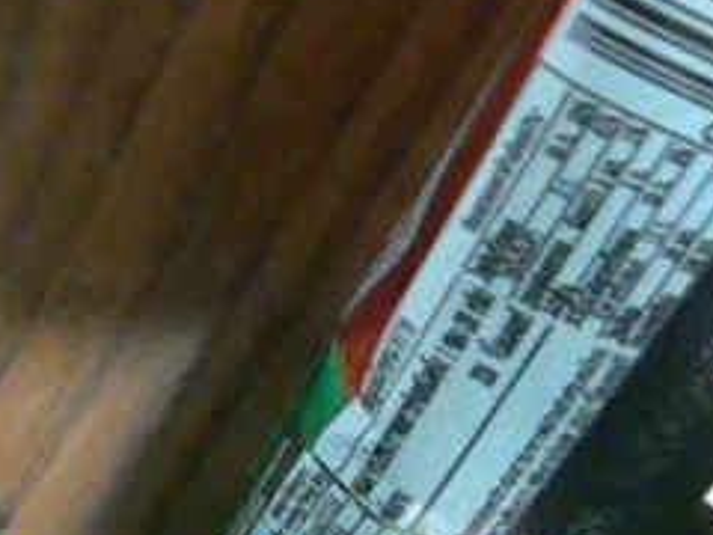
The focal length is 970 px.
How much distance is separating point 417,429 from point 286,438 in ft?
0.045

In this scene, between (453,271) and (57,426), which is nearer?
(453,271)

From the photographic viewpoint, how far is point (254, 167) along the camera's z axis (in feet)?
0.267

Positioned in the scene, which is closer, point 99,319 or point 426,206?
point 426,206

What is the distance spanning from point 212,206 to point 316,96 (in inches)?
0.54

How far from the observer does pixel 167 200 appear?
8.3 cm

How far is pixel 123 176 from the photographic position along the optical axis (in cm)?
8.2

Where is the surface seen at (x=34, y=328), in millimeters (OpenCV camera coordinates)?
(-31, 6, 90)

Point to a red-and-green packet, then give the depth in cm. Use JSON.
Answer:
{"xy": [548, 328], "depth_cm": 6.1}

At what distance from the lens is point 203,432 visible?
9.6 centimetres

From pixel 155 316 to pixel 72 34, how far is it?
27mm

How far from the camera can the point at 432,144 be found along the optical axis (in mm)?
80

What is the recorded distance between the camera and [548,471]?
6.7 centimetres

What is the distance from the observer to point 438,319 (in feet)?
0.207

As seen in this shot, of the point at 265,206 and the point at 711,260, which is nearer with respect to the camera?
the point at 711,260

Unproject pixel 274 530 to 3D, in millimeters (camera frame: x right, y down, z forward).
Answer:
(-6, 20, 74)

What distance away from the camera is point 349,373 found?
69 millimetres
